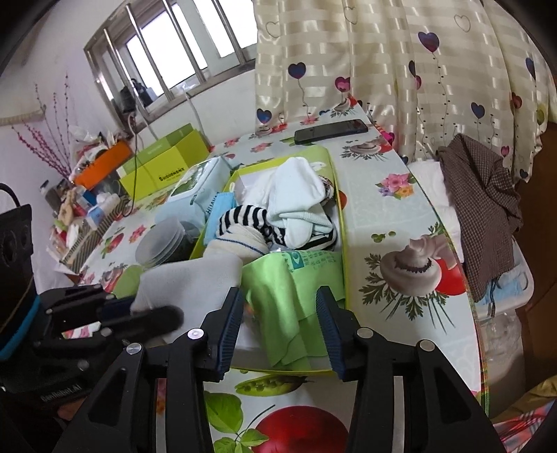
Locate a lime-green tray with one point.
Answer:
[339, 222]

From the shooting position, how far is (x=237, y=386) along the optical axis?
0.138 metres

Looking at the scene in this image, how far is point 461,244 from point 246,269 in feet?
1.413

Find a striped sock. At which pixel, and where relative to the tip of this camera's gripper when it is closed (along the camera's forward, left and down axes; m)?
(250, 215), offset (0.060, 0.025, -0.055)

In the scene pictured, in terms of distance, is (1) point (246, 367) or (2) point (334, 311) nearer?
(2) point (334, 311)

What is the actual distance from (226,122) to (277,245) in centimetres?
56.7

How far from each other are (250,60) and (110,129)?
64.5cm

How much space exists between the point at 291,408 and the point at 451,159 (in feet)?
1.840

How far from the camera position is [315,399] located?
0.380 feet

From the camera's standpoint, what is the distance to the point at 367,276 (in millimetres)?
172

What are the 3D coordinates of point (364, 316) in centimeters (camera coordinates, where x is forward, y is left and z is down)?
(14.9, -6.7, 6.2)

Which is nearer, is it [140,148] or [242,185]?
[242,185]

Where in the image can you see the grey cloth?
(195, 279)

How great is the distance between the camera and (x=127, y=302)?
0.116 meters

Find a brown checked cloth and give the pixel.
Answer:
(483, 195)

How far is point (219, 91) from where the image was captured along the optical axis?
1.681 ft

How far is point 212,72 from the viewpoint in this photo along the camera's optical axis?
1.682 ft

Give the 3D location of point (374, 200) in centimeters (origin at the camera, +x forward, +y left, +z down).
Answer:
(23.3, -11.4, -4.4)

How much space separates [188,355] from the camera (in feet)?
0.208

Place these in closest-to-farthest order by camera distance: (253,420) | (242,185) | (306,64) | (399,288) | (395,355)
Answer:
1. (395,355)
2. (253,420)
3. (399,288)
4. (242,185)
5. (306,64)

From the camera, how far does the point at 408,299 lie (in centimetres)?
14.2

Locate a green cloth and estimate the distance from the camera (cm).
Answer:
[288,279], 15.2 cm
